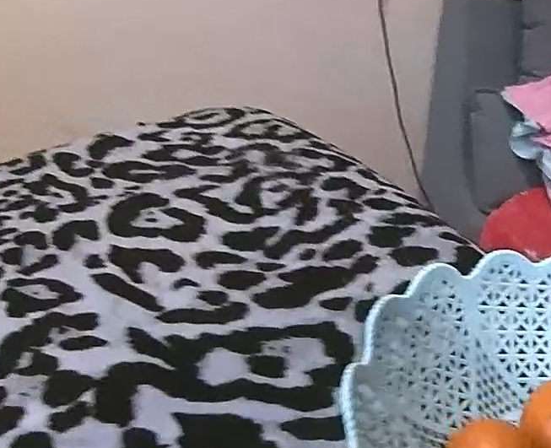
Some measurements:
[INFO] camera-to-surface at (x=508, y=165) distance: 123.6 cm.
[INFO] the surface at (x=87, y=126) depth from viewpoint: 114.6 cm.
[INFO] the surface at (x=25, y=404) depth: 23.2 cm.
